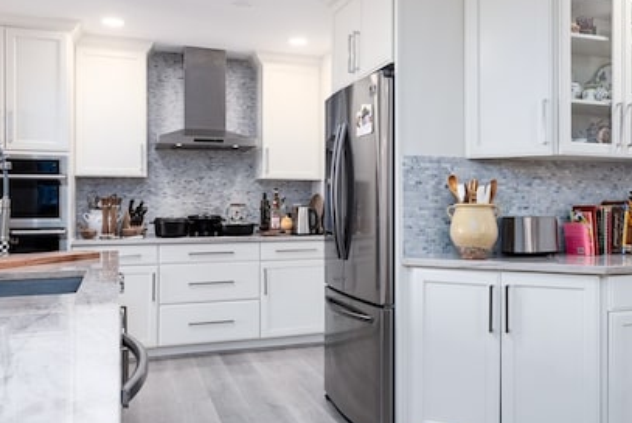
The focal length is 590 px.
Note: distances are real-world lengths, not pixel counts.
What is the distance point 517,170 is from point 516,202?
174 mm

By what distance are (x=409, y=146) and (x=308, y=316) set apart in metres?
2.37

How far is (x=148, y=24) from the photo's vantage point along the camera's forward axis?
14.4 feet

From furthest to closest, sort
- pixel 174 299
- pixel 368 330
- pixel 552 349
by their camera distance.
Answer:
pixel 174 299
pixel 368 330
pixel 552 349

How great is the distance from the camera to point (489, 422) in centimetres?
252

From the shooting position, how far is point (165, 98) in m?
5.18

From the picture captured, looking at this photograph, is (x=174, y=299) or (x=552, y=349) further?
(x=174, y=299)

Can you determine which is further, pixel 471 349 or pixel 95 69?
pixel 95 69

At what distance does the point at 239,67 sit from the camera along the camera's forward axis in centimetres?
536

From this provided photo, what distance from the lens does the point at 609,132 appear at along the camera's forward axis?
9.22 feet

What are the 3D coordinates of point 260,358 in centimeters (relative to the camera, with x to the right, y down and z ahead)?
(-41, 110, 452)

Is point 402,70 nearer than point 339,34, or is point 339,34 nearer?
point 402,70

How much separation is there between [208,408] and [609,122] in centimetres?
263

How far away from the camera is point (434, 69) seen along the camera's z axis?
2846 mm

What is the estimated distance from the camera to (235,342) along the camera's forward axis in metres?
4.71

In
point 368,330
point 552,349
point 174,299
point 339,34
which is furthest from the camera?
point 174,299

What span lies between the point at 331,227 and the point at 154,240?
178cm

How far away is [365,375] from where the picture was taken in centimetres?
289

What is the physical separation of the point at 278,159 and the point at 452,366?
9.47 feet

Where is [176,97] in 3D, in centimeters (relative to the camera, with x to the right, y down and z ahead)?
(-119, -99, 521)

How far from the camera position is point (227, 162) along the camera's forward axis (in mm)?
5291

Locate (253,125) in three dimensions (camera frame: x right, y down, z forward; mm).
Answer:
(-550, -779, 5385)

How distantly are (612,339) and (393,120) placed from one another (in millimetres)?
1351
